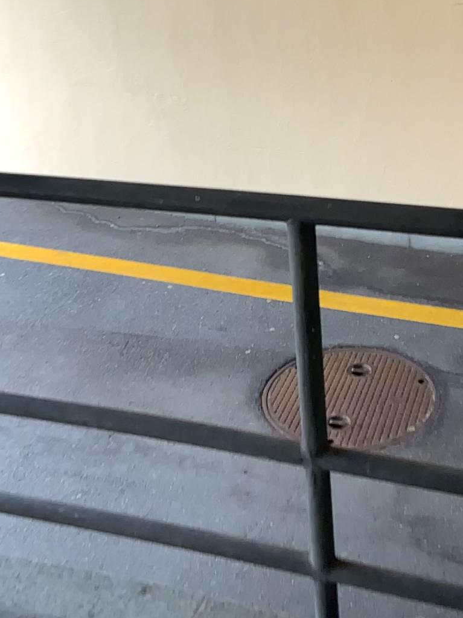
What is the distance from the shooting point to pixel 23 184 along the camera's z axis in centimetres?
159

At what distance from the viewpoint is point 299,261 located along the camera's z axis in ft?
4.49

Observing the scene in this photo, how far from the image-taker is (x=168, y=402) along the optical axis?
4.25 m

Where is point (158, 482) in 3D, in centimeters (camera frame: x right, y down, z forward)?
(-26, 63, 355)

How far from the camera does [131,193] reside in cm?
148

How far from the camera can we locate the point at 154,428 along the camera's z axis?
5.40 ft

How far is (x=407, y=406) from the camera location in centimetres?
399

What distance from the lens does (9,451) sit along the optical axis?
386cm

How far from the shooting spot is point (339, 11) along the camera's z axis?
484 cm

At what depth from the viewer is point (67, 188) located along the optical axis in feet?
5.02

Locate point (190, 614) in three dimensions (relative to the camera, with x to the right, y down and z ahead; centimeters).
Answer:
(-8, 61, 197)

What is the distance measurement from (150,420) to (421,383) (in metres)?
2.66

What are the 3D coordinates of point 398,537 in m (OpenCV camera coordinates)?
(0.55, 0.75, 3.18)
